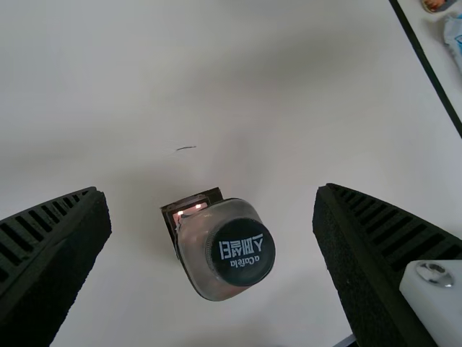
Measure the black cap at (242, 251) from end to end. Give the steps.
Physical size ≈ 3.7 cm
Edge pixels: (211, 268), (271, 237)
Size in the image = √((271 - 211)² + (268 - 237)²) = 68 px
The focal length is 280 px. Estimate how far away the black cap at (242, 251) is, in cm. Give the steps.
Distance = focal length × physical size / size in the image = 280 × 3.7 / 68 = 15.2 cm
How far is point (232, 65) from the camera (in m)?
0.369
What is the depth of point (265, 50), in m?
0.384
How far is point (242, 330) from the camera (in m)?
0.307
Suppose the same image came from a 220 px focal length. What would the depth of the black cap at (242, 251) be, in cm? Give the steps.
Distance = focal length × physical size / size in the image = 220 × 3.7 / 68 = 12.0 cm
